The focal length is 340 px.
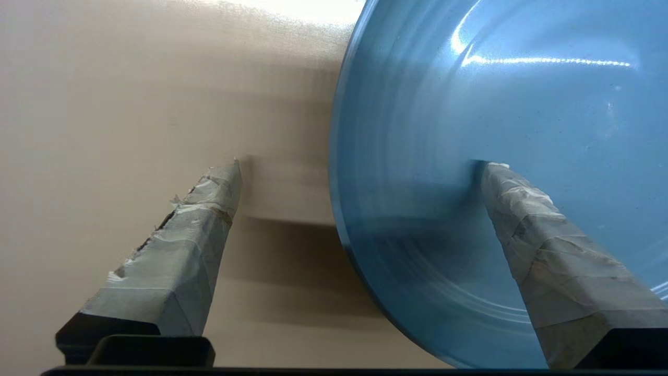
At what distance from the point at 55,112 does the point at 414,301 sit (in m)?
0.16

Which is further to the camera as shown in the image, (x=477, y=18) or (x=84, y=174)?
(x=84, y=174)

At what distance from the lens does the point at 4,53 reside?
0.419 ft

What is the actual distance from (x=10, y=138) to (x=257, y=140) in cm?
10.4

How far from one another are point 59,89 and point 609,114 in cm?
21.4

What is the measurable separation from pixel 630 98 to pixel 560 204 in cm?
4.6

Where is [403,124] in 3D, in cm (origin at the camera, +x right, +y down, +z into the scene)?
(2.6, -2.6, 12.7)

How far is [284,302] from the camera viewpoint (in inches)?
6.54

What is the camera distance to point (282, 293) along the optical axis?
0.539ft

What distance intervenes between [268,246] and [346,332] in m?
0.06

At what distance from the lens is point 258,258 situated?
0.516 ft

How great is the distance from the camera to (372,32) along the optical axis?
0.11 meters

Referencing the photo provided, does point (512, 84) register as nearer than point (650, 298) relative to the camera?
No

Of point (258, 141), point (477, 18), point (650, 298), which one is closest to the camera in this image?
point (650, 298)

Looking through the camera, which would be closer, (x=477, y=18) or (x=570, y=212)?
(x=477, y=18)

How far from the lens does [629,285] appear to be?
72mm

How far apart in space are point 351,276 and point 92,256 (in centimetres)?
12.3

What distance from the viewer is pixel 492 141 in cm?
13.3

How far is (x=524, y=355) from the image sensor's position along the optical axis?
0.14 m

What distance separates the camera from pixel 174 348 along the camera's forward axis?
0.06 metres

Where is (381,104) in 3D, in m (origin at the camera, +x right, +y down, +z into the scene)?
(0.017, -0.032, 0.122)

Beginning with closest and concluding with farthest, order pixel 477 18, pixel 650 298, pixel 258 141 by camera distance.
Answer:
1. pixel 650 298
2. pixel 477 18
3. pixel 258 141

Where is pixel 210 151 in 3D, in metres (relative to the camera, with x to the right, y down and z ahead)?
(-0.051, -0.017, 0.139)
